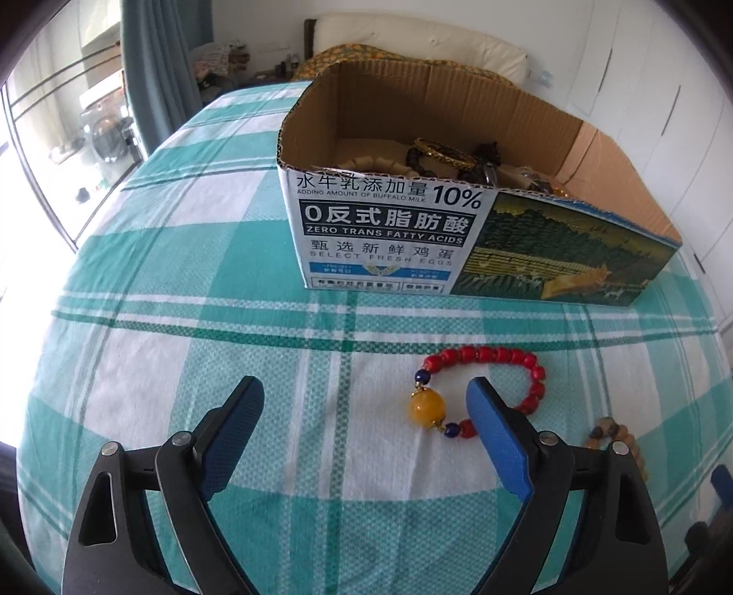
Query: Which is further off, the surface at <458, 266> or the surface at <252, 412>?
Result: It's the surface at <458, 266>.
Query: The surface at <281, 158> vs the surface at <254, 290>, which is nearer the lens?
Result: Pretty sure it's the surface at <281, 158>.
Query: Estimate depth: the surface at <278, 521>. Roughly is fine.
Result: It's about 10 cm away.
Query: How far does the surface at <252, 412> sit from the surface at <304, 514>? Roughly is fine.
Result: Looks like 5 cm.
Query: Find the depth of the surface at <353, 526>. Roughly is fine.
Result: Depth: 10 cm.
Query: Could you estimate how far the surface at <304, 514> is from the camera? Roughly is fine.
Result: It's 10 cm away.
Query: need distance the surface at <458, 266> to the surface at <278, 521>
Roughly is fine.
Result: Looks like 15 cm.
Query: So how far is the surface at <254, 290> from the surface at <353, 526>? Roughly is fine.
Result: 14 cm
